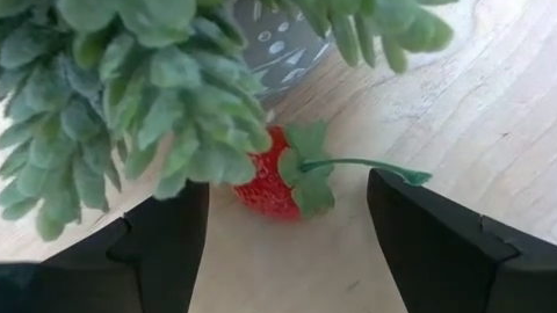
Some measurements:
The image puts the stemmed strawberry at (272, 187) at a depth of 10.9 centimeters.
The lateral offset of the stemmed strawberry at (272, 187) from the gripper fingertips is 0.6 centimeters left.
